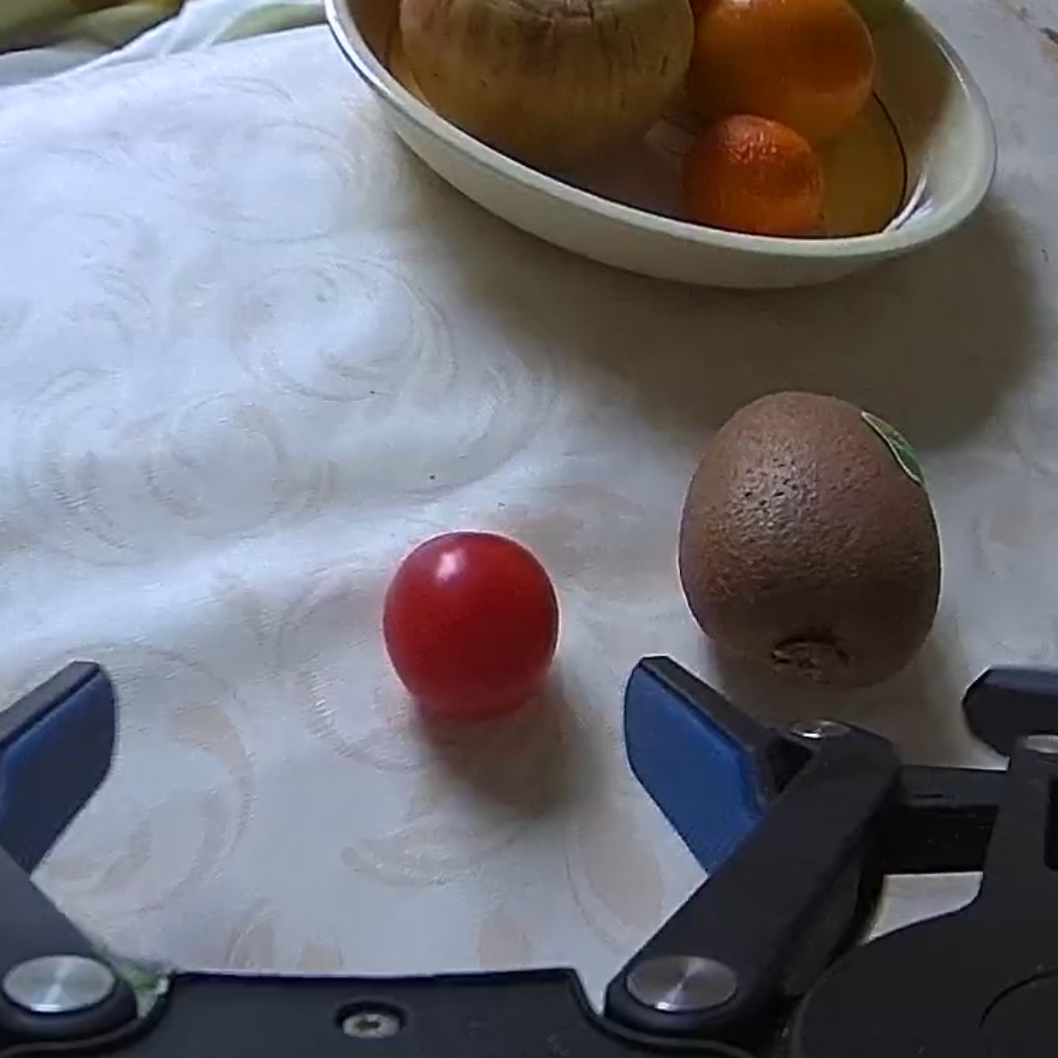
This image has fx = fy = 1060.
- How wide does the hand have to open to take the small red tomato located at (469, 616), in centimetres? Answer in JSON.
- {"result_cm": 3.0}
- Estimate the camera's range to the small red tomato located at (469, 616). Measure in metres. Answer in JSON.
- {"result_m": 0.171}
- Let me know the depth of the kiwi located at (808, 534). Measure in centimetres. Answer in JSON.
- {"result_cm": 16.8}
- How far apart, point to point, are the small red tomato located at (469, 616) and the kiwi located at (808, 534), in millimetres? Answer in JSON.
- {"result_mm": 59}
